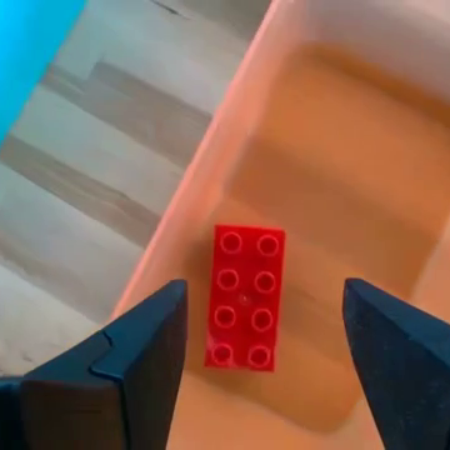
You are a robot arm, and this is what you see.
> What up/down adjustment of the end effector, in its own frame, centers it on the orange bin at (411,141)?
Up 2.4 cm.
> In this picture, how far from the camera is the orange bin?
20.2 cm.
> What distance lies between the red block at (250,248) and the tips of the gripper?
7.0 cm.
